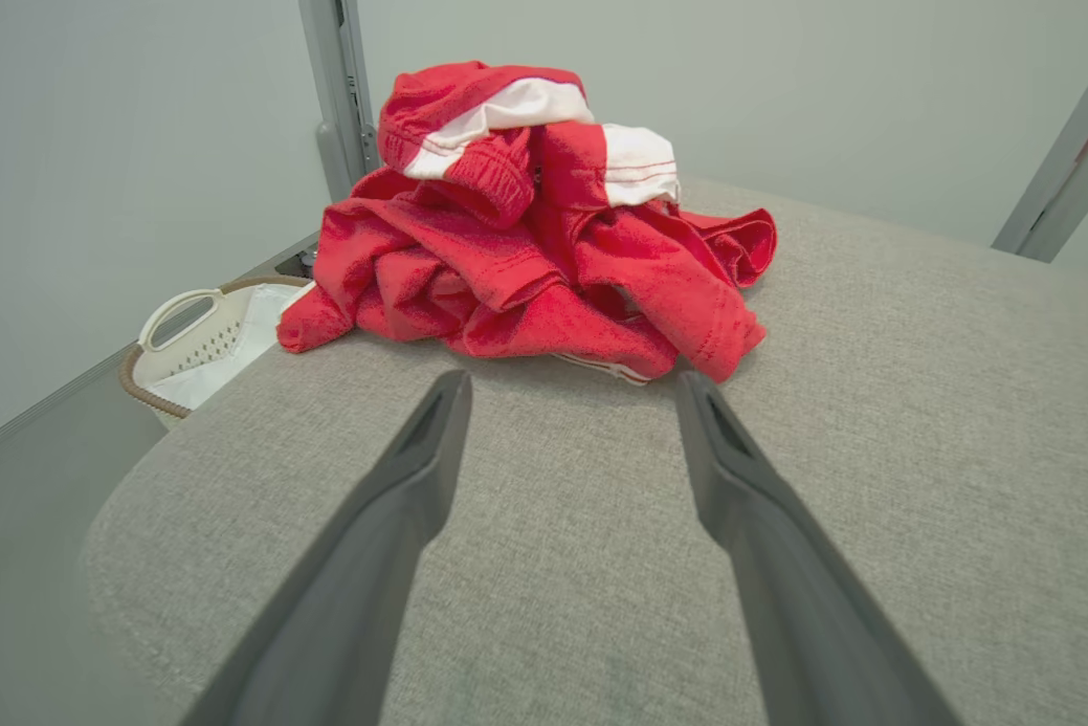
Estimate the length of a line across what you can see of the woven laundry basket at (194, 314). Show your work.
Real size ≈ 9.2 cm
Endpoints: (175, 297), (230, 348)
Apparent size = √((230 − 175)² + (348 − 297)²) = 75 px
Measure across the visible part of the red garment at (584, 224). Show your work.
Real size ≈ 24.3 cm
Endpoints: (339, 203), (775, 241)
Apparent size = √((775 − 339)² + (241 − 203)²) = 438 px
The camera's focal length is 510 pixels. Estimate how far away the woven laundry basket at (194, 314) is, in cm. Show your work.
Depth = focal length × real size ÷ apparent size = 510 × 9.2 ÷ 75 = 62.6 cm
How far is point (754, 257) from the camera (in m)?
0.301
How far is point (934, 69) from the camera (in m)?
0.556
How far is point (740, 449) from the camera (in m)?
0.085
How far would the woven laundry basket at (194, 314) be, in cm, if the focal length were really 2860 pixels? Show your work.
Depth = focal length × real size ÷ apparent size = 2860 × 9.2 ÷ 75 = 350.8 cm
